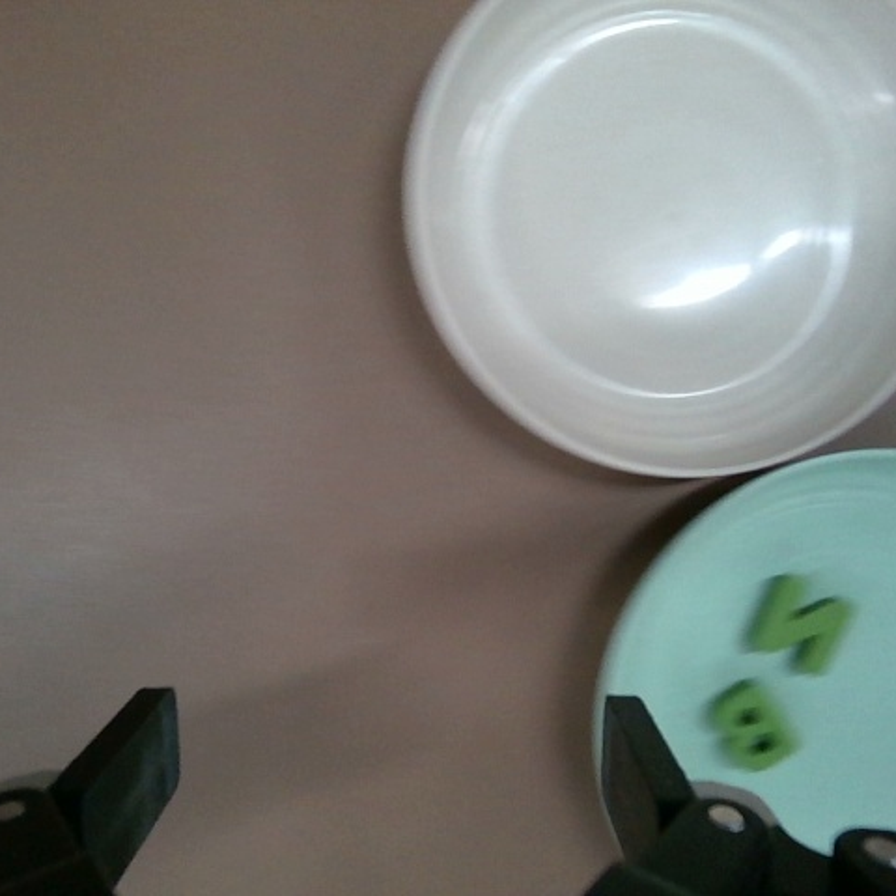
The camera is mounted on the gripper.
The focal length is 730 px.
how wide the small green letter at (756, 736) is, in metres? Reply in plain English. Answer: For the small green letter at (756, 736), the width is 0.025 meters.
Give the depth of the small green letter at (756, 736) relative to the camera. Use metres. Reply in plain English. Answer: The camera sees the small green letter at (756, 736) at a depth of 0.272 meters.
